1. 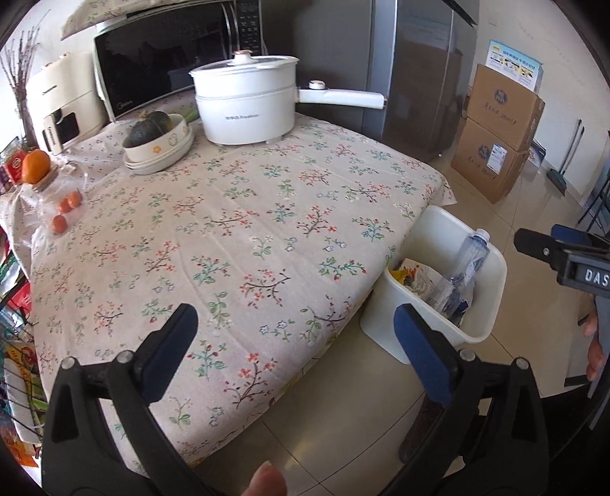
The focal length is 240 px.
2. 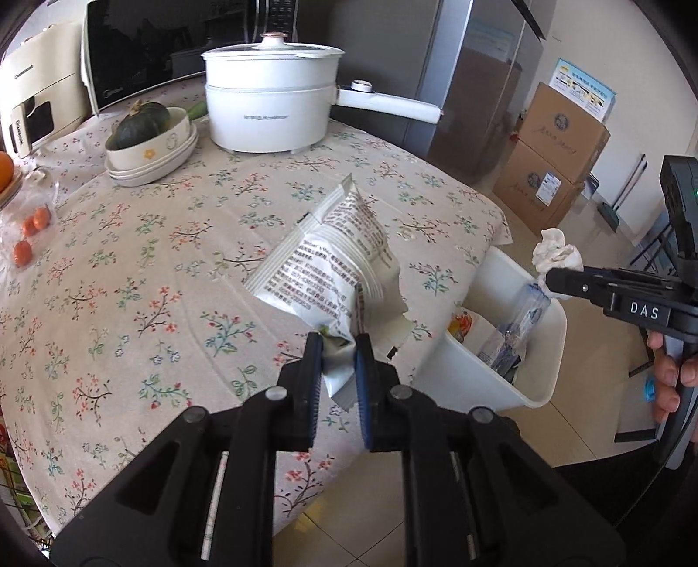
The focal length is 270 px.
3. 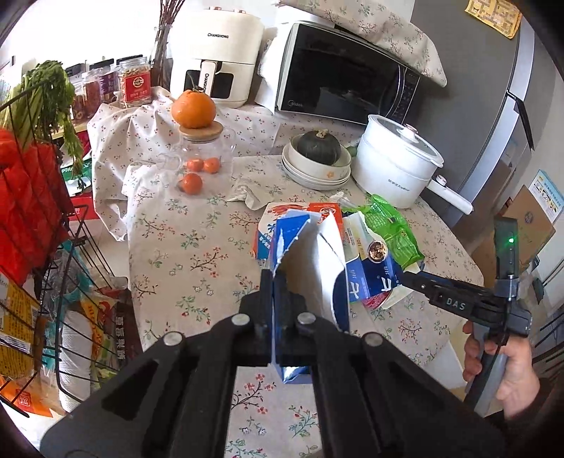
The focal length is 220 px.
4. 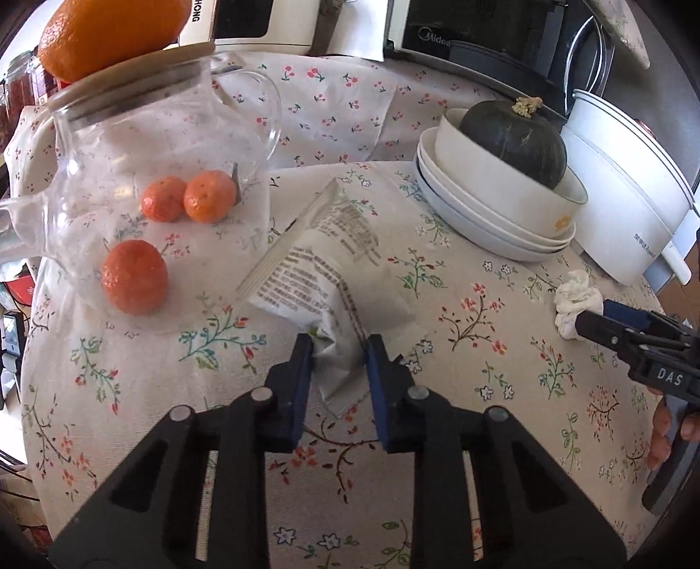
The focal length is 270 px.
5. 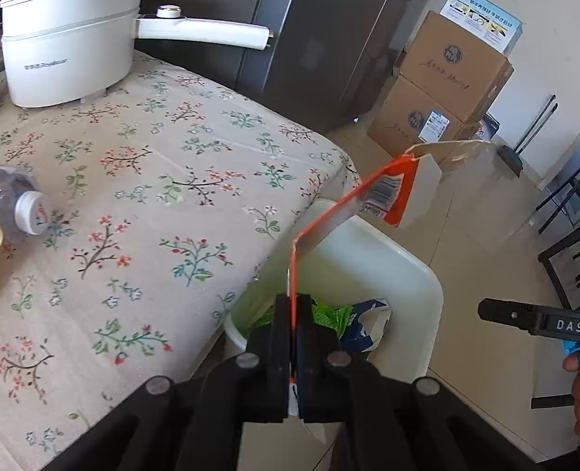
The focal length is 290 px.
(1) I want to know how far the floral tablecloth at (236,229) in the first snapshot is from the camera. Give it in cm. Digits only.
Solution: 30.6
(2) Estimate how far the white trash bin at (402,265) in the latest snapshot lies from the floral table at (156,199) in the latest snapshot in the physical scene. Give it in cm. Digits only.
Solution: 30.8
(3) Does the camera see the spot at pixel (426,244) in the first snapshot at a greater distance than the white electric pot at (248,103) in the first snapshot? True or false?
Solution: True
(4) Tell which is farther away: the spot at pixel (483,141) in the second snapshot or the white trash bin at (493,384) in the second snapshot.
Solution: spot at pixel (483,141) in the second snapshot
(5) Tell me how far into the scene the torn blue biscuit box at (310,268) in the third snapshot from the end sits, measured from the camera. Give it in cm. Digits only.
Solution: 12.3
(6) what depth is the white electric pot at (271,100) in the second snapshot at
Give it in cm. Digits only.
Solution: 31.0
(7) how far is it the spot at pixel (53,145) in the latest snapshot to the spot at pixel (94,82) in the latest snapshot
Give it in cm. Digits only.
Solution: 11.2
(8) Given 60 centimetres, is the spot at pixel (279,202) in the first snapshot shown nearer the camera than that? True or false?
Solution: True
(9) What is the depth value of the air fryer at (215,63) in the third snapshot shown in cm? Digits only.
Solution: 38.4
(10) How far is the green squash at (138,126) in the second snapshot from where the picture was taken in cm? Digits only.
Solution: 26.5
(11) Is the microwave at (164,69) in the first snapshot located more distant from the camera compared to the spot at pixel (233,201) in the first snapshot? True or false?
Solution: True
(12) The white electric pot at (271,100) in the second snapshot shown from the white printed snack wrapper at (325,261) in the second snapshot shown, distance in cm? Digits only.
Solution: 32.1
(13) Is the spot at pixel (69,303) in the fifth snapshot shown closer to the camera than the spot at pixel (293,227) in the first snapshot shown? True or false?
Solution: True
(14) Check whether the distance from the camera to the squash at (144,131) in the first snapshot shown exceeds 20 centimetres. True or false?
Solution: True
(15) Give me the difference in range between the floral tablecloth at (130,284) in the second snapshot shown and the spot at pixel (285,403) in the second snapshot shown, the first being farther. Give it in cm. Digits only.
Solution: 15.2
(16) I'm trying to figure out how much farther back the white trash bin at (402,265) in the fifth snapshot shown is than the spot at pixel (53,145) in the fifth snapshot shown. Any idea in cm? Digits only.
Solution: 13.7
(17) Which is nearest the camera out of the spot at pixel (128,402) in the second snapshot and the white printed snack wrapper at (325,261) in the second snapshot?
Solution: white printed snack wrapper at (325,261) in the second snapshot
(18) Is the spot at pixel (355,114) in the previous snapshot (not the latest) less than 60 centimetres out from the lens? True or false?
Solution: True
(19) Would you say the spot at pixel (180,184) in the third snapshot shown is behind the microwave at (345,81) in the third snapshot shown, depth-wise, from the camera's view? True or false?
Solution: False
